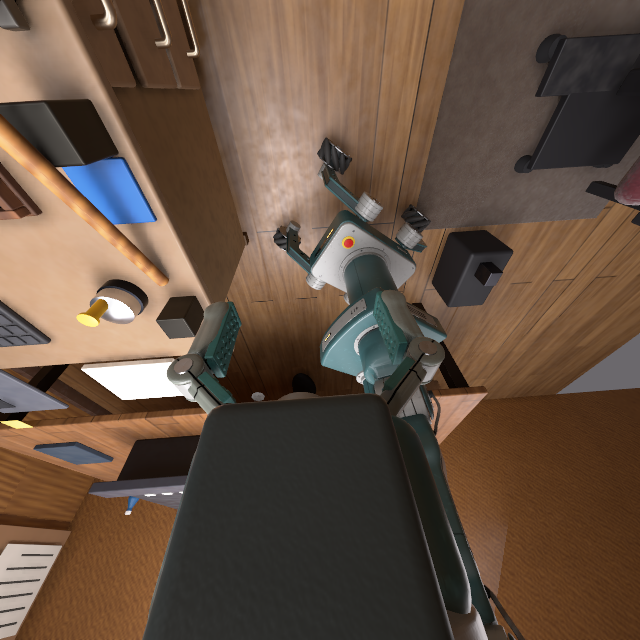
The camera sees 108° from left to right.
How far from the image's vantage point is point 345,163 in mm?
957

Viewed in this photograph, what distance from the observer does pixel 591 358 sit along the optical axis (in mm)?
2359

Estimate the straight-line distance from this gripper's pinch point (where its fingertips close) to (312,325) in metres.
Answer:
1.669

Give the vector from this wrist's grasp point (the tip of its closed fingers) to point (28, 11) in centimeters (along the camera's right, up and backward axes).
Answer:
(-36.6, 38.7, -17.7)

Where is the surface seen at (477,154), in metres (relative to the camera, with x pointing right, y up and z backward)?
(0.719, 0.755, -1.058)

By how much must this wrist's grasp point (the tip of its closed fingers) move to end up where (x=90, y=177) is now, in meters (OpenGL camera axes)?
(-0.402, 0.247, -0.294)

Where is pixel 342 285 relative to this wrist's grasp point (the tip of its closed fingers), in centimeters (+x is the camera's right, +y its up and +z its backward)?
(10.1, 13.8, -85.3)

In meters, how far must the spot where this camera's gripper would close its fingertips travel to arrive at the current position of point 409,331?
0.052

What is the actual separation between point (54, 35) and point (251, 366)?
1.995 metres

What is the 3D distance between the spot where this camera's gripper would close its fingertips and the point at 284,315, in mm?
1598

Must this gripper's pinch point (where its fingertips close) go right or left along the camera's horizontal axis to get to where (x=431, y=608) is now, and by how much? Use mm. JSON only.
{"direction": "right", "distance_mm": 18}

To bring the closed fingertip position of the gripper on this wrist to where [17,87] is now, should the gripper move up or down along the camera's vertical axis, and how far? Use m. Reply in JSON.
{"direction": "up", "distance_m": 0.335}

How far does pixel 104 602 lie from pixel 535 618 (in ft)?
10.856

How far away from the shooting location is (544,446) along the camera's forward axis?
2495 millimetres

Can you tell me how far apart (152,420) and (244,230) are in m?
1.057

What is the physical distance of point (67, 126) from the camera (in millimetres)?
315

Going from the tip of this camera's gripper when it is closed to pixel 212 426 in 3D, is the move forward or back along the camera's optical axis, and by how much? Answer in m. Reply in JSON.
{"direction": "back", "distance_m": 0.083}

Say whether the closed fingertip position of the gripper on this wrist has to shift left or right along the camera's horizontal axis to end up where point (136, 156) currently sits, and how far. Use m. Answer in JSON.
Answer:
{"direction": "left", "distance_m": 0.316}

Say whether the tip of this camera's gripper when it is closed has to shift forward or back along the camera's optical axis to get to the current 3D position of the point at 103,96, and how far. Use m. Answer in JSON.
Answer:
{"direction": "forward", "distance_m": 0.233}

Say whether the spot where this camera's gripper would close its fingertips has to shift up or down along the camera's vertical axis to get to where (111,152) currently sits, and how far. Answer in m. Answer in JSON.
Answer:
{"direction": "up", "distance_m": 0.270}
